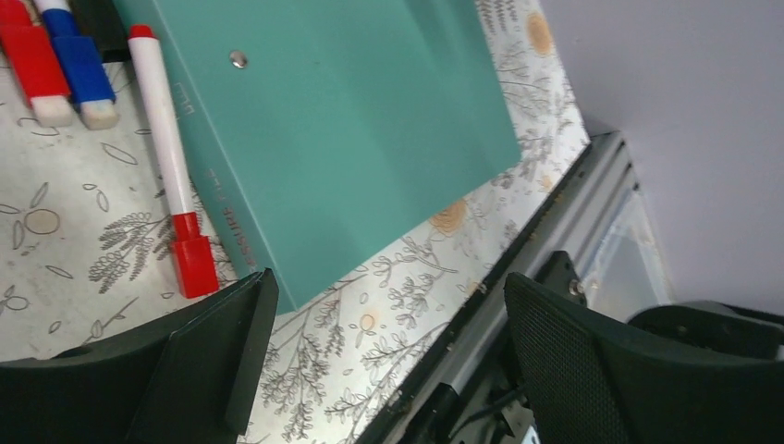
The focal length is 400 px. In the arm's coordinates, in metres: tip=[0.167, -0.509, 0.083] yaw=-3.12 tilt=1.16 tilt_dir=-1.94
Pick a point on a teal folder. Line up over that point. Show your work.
Teal folder: pixel (347, 133)
Spot straight below the gripper: (318, 277)
Offset right in the image ≈ 0.018 m
Offset up in the image ≈ 0.076 m
Image right, in the arm's axes = (cos(yaw), sin(yaw)) = (cos(-3.12), sin(-3.12)) = (-1.000, -0.022)
Image up, in the arm's axes = (-sin(yaw), cos(yaw)) = (0.022, -1.000)
Move = offset right * image right + offset up * image up = 0.018 * (-1.000, -0.022) + 0.076 * (0.022, -1.000) = (-0.016, -0.076) m
Goal = tip + move = (0.167, -0.509) + (-0.016, -0.076) = (0.151, -0.585) m
Length of the move = sqrt((-0.016)^2 + (-0.076)^2) = 0.078 m
Lined up before moving (within 0.02 m)? 0.078 >= 0.02, so no
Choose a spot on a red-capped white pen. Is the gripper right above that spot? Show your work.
Red-capped white pen: pixel (197, 277)
Spot straight below the gripper: (318, 277)
Offset right in the image ≈ -0.051 m
Offset up in the image ≈ 0.000 m
Image right, in the arm's axes = (cos(yaw), sin(yaw)) = (cos(-3.12), sin(-3.12)) = (-1.000, -0.022)
Image up, in the arm's axes = (-sin(yaw), cos(yaw)) = (0.022, -1.000)
Move = offset right * image right + offset up * image up = -0.051 * (-1.000, -0.022) + 0.000 * (0.022, -1.000) = (0.051, 0.001) m
Goal = tip + move = (0.167, -0.509) + (0.051, 0.001) = (0.218, -0.508) m
Length of the move = sqrt(0.051^2 + 0.001^2) = 0.051 m
Lined up (within 0.02 m)? 0.051 >= 0.02, so no
